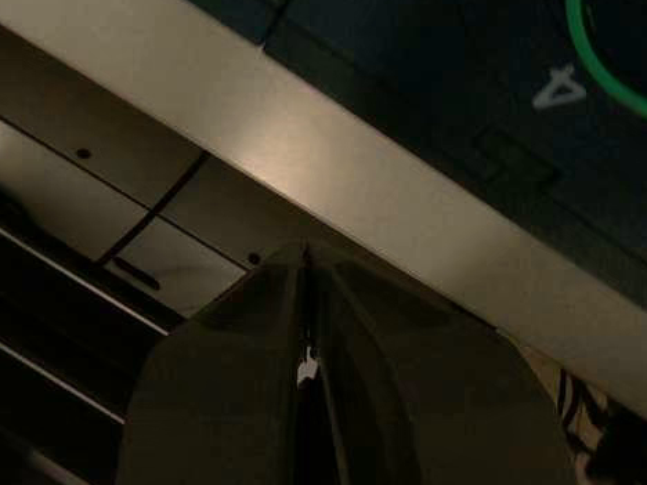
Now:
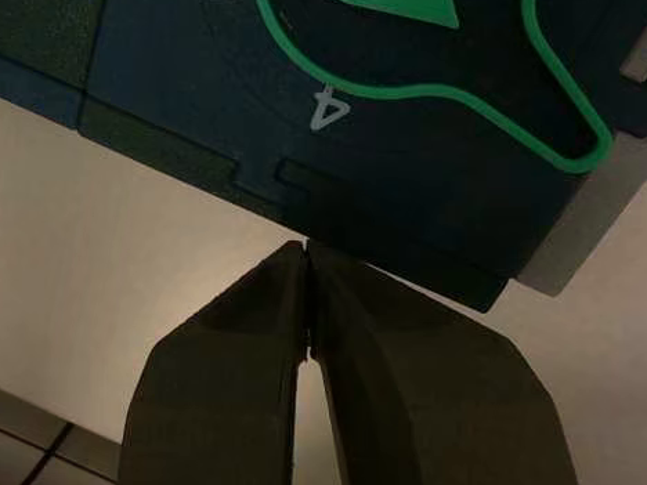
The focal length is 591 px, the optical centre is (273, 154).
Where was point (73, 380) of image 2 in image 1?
[238, 109]
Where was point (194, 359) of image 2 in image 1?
on the gripper
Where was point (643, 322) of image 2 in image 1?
out of view
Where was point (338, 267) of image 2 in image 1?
on the gripper
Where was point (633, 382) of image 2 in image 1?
out of view
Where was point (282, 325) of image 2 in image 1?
on the gripper
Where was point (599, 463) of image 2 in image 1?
out of view
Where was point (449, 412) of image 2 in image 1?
on the gripper
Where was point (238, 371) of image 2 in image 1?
on the gripper
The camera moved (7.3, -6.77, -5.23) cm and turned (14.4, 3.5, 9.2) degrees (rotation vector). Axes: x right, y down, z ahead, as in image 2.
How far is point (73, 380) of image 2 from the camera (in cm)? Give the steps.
In image 1: (238, 109)
Lens distortion: small
Corrected for the turn = (238, 109) rotated by (-14.4, -3.5, -9.2) degrees = (206, 268)
Disparity in x = 206 − 73 = 133 px
Pixels from centre = 206 − 273 = -67 px
Depth = (focal length × move right − pixels from centre × move ahead) / disparity = (591 × 7.3 − (-67) × (-5.23)) / 133 = (4314.3 − 350.41) / 133 = 3963.89 / 133 = 29.8 cm
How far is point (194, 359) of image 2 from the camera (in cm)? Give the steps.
In image 1: it moves with the camera, so can't triangulate
Depth by eye ≈ 8.0 cm
